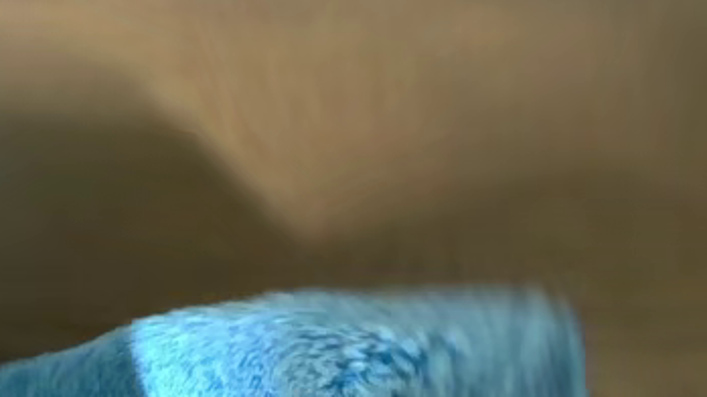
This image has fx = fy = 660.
<question>What's the distance from my viewpoint to the spot at 564,69 (millimeters)?</question>
<answer>The depth is 242 mm.</answer>
<question>The spot at 689,69 is how far from the camera (millimeters)?</question>
<answer>Estimated at 236 mm.</answer>
<question>What's the straight distance from the spot at 404,152 over to the spot at 98,9 (millimeters)?</question>
<answer>Estimated: 150 mm.</answer>
<question>Report the point-to-point distance between the spot at 327,77 and the spot at 689,69. I need it in millimeters.</question>
<answer>~128 mm</answer>
<question>So which is further, the spot at 98,9 or the spot at 659,57?</question>
<answer>The spot at 98,9.</answer>
<question>From the camera, how far is the spot at 327,77 (millimeters)?</question>
<answer>It's 255 mm away.</answer>
<question>What is the distance between the camera and the spot at 325,231 (millimeters)?</question>
<answer>The spot at 325,231 sits about 233 mm away.</answer>
<question>Could you work out the distance between the spot at 659,57 and the spot at 325,231 (millimeters)?</question>
<answer>I get 133 mm.</answer>
